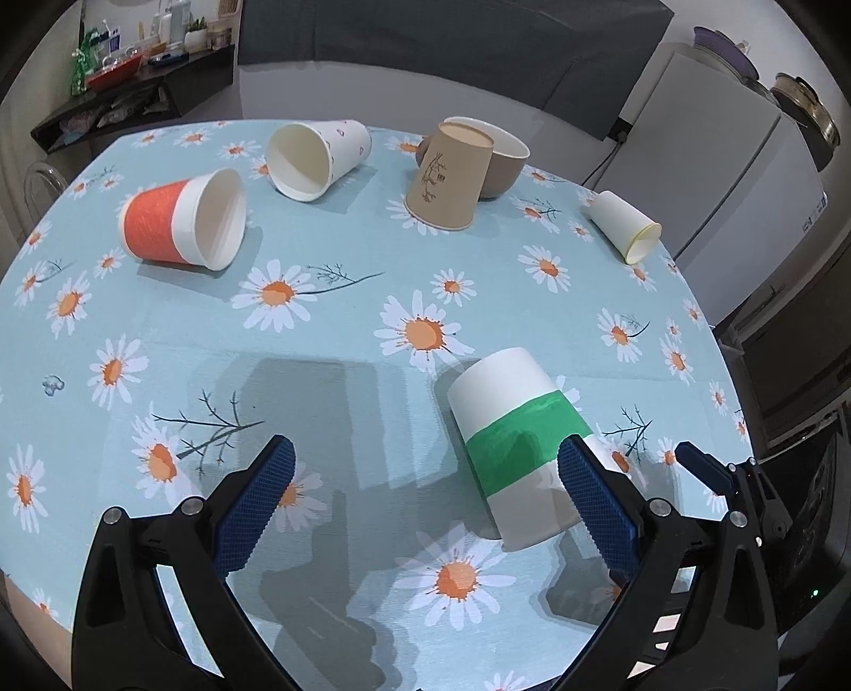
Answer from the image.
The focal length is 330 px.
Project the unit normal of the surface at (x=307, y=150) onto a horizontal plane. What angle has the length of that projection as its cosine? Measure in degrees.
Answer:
approx. 12 deg
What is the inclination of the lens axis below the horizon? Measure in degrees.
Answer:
approx. 55 deg
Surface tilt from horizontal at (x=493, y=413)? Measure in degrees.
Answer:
approx. 53 deg
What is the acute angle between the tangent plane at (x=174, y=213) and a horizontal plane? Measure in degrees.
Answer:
approx. 43 deg
